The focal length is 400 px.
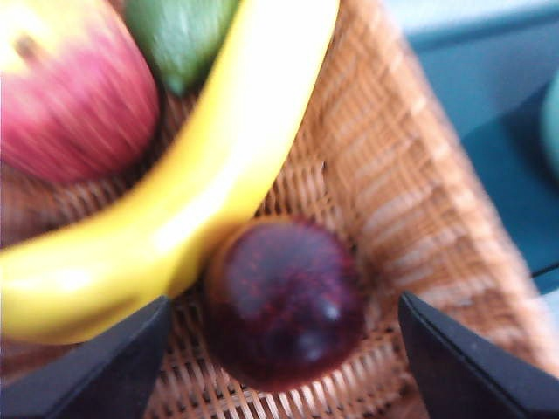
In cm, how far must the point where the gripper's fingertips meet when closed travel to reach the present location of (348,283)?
2.1

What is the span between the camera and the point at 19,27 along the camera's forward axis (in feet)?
0.435

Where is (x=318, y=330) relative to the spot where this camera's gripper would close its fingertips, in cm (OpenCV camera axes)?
(0.9, 0.7, -0.3)

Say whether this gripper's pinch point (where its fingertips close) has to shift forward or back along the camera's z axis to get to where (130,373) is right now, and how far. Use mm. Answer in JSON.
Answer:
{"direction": "back", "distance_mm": 26}

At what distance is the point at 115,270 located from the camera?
131 mm

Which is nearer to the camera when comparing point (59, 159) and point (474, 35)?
point (59, 159)

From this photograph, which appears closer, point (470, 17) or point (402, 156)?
point (402, 156)

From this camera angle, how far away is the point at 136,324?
0.334 ft

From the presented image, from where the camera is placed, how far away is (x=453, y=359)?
0.291 ft

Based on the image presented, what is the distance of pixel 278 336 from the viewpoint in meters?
0.118

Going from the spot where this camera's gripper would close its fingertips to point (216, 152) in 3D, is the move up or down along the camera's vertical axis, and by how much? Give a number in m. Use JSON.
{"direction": "up", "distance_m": 0.051}

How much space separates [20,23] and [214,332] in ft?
0.401

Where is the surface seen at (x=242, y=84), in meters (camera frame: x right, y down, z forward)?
(-0.017, -0.048, 0.151)

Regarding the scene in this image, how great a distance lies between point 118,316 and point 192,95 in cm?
10.5

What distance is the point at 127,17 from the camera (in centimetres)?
16.9

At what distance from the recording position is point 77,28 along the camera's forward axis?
0.134 metres

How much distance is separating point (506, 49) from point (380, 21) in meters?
0.127

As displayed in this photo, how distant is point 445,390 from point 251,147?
0.327ft

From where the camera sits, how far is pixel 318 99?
19.8 centimetres

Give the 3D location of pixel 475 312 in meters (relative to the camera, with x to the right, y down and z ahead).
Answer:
(0.069, 0.037, 0.146)

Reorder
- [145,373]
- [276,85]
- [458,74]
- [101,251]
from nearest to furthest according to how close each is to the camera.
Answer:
[145,373] → [101,251] → [276,85] → [458,74]

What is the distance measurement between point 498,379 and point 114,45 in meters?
0.149

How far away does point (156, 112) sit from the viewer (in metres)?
0.168

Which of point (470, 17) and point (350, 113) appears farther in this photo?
point (470, 17)

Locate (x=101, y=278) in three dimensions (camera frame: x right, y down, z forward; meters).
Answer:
(-0.059, 0.022, 0.128)

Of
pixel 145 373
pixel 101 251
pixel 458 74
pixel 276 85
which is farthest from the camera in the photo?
pixel 458 74
